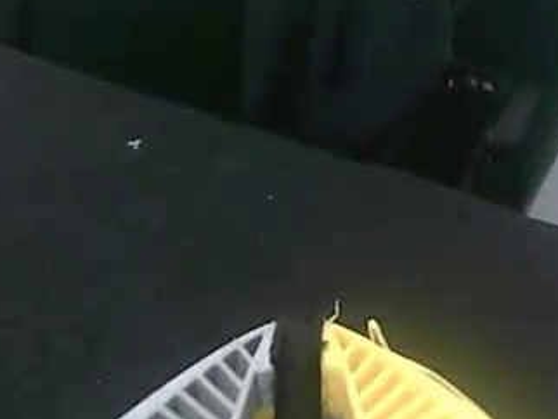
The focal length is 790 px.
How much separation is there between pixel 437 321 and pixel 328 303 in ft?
0.178

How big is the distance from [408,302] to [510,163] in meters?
1.844

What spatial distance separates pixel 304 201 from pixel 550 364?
153 mm

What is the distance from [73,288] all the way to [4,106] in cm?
14.3

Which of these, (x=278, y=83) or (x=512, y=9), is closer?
(x=278, y=83)

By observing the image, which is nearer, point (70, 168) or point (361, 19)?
point (70, 168)

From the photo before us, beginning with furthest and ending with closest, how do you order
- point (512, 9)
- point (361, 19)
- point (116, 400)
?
point (512, 9) → point (361, 19) → point (116, 400)

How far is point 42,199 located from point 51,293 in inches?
2.48

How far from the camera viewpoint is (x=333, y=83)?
26.00 inches

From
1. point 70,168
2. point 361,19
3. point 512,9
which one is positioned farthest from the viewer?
point 512,9

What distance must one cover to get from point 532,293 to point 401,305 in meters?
0.084

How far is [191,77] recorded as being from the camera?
72.2 centimetres

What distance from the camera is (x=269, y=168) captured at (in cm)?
44.6

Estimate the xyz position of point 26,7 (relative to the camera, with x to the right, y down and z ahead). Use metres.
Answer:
(-0.229, -0.186, 0.751)

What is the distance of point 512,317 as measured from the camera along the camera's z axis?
388 millimetres

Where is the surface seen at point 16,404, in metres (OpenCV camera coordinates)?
(-0.089, 0.066, 0.283)

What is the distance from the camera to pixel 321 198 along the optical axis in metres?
0.436

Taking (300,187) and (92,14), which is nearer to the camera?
(300,187)

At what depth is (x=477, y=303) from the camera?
0.391 meters

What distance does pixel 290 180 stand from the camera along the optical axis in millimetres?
442

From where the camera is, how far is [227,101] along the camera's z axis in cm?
71.3

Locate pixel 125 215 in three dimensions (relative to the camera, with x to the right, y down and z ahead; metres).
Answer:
(-0.072, 0.003, 0.381)

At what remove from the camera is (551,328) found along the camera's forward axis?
0.388 metres
